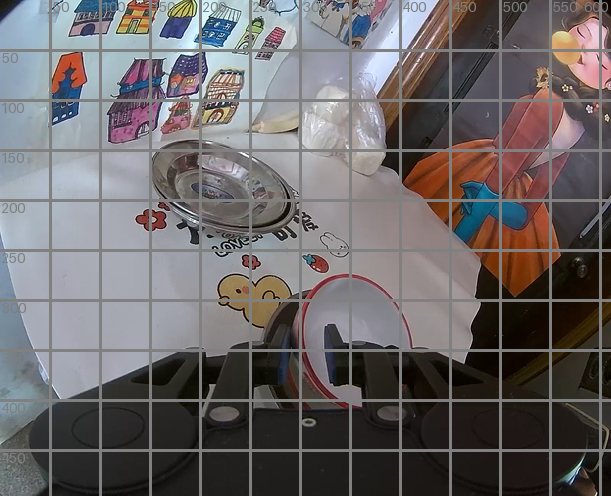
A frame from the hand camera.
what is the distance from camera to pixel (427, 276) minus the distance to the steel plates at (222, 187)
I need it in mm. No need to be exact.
105
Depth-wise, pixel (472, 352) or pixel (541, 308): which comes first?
pixel (541, 308)
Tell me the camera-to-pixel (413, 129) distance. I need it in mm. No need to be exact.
827
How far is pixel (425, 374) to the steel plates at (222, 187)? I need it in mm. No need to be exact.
303
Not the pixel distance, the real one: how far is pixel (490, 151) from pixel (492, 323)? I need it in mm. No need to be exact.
642
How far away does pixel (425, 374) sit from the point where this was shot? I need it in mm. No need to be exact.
77
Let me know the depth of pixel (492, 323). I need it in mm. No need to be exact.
937
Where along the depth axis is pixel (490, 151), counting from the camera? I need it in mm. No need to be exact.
721
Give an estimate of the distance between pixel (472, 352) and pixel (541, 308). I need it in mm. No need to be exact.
357
